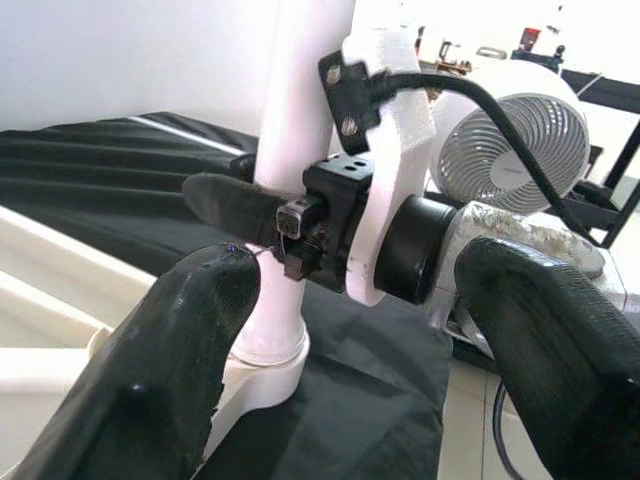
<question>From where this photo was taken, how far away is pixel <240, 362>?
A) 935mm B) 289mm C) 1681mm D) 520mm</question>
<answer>B</answer>
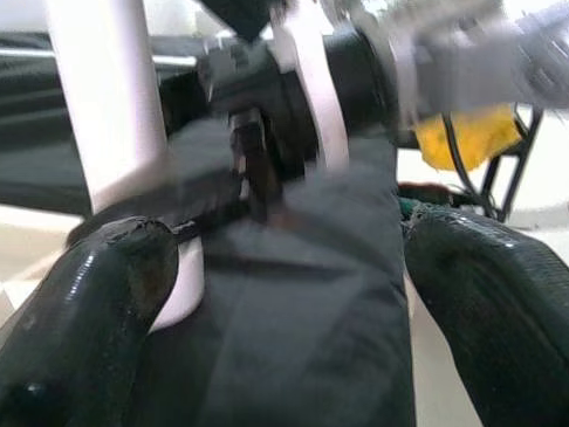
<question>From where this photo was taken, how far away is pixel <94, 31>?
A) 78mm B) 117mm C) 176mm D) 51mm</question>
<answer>C</answer>
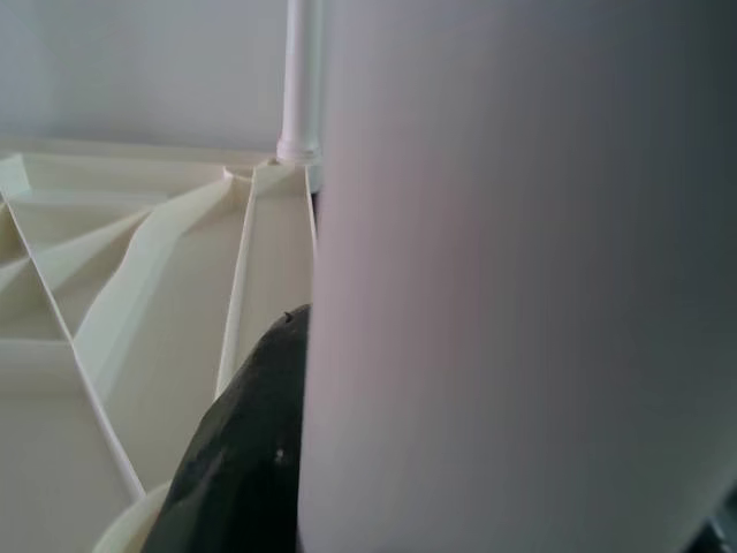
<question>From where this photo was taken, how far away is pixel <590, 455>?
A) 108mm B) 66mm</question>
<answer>B</answer>
